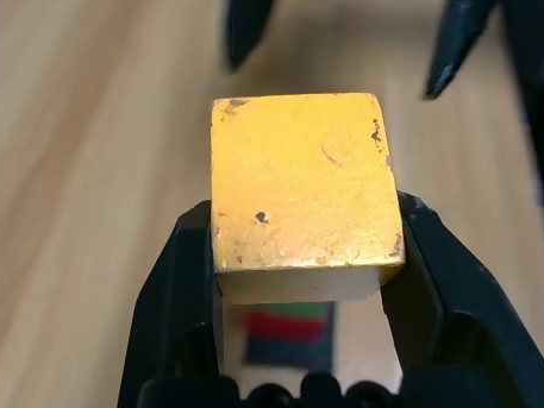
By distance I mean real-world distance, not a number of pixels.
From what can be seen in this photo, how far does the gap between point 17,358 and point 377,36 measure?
34.4 centimetres

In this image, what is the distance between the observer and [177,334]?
82 mm

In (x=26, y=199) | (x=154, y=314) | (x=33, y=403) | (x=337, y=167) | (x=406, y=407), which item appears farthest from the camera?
(x=26, y=199)

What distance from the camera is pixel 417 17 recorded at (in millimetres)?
398

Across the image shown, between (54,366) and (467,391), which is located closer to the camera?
(467,391)

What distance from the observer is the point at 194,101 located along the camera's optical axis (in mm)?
341

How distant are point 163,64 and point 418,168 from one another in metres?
0.203

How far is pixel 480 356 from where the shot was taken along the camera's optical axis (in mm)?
84

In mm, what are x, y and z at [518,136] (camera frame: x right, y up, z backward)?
(169, 47, -337)

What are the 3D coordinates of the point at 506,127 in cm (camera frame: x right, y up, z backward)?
(16.3, 5.4, -34.0)

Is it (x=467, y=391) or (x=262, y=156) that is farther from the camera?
(x=262, y=156)

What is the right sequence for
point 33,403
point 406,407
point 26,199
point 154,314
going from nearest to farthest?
point 406,407
point 154,314
point 33,403
point 26,199

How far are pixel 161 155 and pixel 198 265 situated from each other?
229 millimetres

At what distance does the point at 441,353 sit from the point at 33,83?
0.346 meters

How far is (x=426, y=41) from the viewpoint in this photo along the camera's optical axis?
0.384 meters

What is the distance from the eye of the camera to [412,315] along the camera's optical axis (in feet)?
0.330

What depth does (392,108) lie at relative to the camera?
346mm

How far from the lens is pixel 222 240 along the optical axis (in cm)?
10.4

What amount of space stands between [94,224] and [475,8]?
23.2cm

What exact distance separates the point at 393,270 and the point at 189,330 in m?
0.049

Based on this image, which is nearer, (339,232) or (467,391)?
(467,391)

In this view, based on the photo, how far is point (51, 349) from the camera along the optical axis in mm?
247

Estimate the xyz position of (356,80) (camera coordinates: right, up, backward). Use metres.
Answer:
(0.063, 0.094, -0.359)
